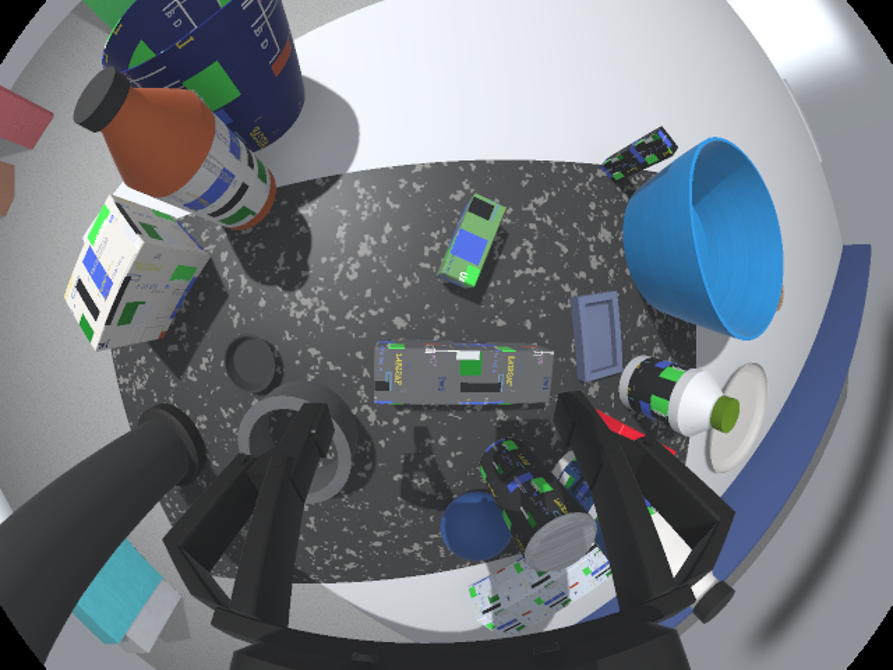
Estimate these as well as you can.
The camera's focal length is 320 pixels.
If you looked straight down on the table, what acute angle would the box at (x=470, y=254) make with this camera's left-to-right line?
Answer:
Approximately 68 degrees.
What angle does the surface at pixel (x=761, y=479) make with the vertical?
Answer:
Approximately 0 degrees.
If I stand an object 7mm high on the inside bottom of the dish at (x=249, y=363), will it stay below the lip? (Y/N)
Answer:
Y.
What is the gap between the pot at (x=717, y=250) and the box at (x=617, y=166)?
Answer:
Approximately 9mm.
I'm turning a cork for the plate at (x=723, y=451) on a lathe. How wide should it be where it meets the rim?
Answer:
Approximately 183mm.
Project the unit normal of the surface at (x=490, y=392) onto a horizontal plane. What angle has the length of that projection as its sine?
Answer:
Approximately 0 degrees.
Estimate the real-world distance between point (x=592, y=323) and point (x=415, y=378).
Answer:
Approximately 180mm.
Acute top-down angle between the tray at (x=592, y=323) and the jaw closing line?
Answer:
Approximately 83 degrees.
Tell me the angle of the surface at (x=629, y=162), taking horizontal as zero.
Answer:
Approximately 90 degrees.
